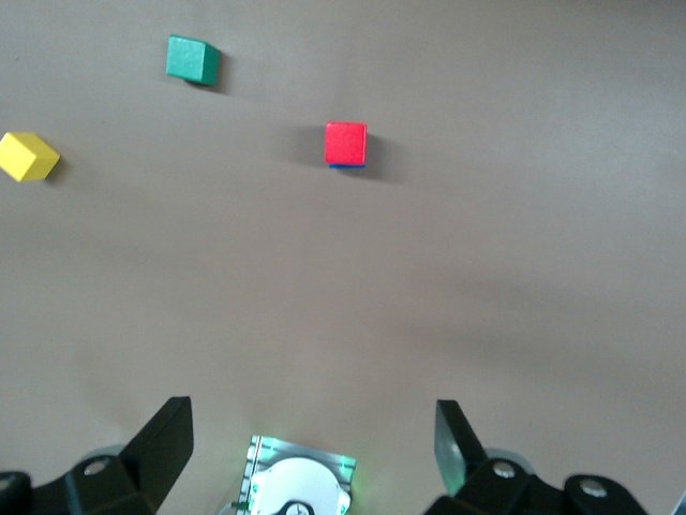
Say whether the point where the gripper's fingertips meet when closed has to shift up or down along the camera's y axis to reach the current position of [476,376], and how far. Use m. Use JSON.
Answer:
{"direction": "down", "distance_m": 0.135}

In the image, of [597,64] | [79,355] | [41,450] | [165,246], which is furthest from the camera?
[41,450]

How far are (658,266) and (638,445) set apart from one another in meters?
0.324

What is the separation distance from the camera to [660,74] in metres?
0.556

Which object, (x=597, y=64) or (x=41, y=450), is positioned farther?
(x=41, y=450)

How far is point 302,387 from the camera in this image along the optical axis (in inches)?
28.12

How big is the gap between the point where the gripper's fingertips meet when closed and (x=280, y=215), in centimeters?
49.5

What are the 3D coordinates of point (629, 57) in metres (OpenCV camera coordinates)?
(0.382, -0.271, 0.552)

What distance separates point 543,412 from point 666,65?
1.805ft

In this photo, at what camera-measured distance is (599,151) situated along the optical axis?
0.587m

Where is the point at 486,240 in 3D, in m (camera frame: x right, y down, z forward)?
(0.213, -0.028, 0.630)

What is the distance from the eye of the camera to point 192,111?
599mm

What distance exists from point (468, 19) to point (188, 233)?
0.507m

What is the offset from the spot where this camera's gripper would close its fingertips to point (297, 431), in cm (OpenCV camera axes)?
(-7.6, 24.9, 57.6)

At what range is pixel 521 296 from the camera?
2.133ft

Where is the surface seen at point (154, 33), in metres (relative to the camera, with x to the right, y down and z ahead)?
(-0.266, -0.314, 0.573)

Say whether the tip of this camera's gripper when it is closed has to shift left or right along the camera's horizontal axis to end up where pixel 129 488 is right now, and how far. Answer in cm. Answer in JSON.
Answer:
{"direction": "left", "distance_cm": 4.4}

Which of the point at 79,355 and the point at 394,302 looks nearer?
the point at 394,302

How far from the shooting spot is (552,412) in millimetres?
702

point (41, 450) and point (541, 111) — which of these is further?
point (41, 450)

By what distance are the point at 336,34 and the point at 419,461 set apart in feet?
2.330

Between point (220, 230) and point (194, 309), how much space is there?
0.475 feet

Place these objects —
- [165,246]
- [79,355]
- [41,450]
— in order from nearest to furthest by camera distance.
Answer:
[165,246], [79,355], [41,450]

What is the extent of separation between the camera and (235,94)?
59.0 cm

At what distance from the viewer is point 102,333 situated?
704mm

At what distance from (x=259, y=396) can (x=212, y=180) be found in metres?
0.375

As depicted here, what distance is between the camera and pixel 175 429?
5.32 inches
